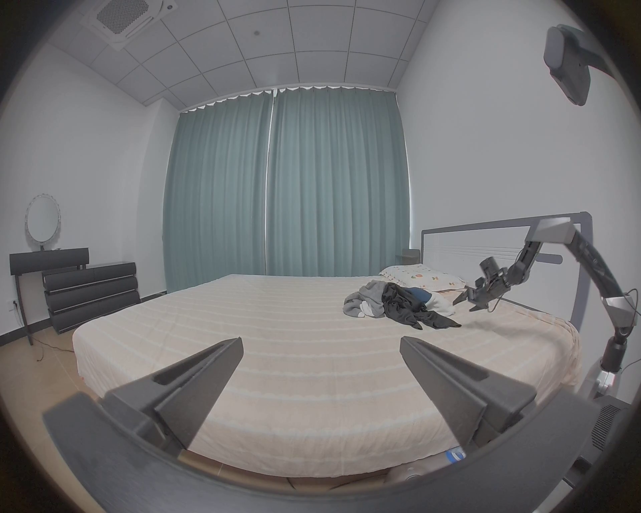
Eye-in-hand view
Question: Answer this for the image: the surface at (367,339) closer to the camera than the surface at (352,396)? (yes/no)
Answer: no

Question: Which is closest to the camera between the surface at (356,98) and the surface at (427,239)?
Answer: the surface at (427,239)

Question: Does the camera see the surface at (359,316) at a greater distance than the surface at (286,129)? (yes/no)
Answer: no

